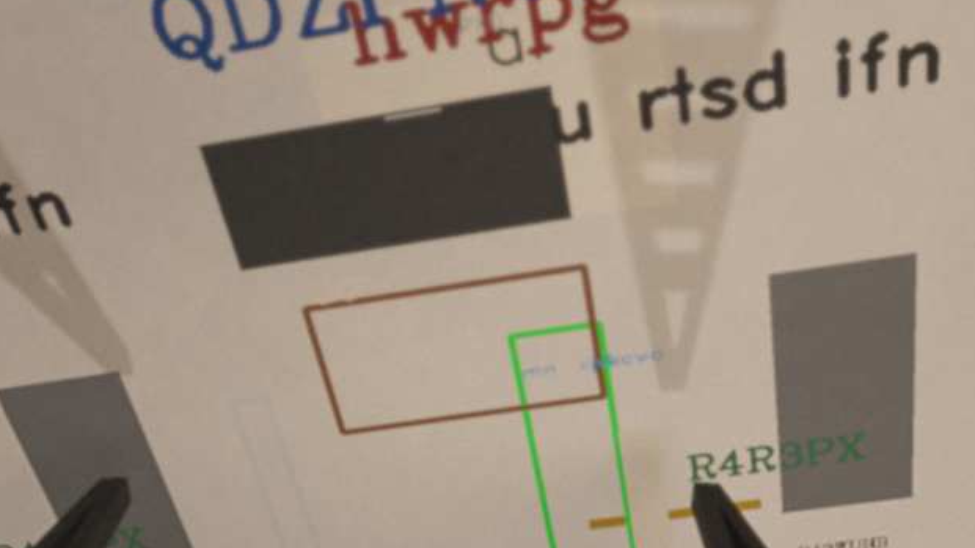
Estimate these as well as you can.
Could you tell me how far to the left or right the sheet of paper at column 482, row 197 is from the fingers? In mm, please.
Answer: Right by 10mm.
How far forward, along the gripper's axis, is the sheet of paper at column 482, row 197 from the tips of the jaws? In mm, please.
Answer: 14mm.
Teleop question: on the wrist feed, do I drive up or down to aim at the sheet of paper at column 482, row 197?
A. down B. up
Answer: B. up
